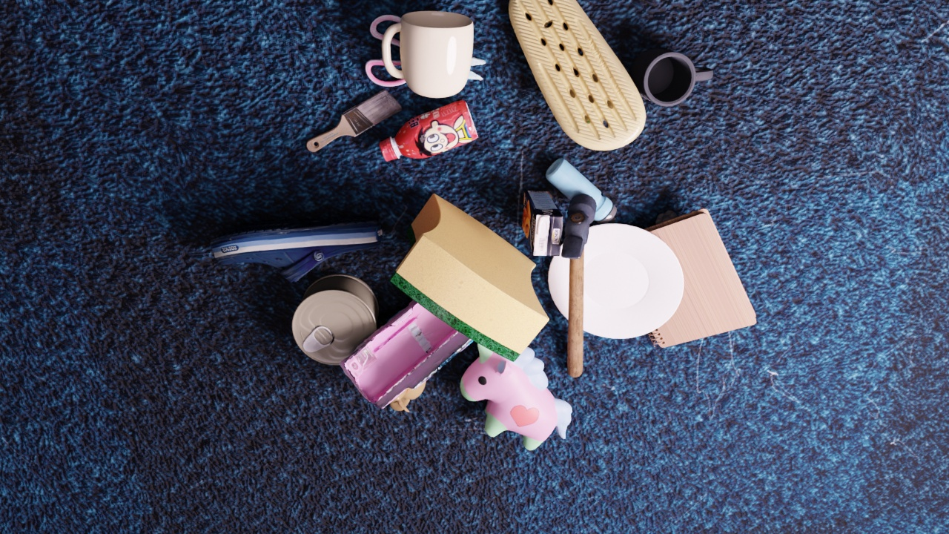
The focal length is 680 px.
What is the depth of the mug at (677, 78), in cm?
95.1
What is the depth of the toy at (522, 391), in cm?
112.1
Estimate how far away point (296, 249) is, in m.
0.959
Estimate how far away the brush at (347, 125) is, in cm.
98.8
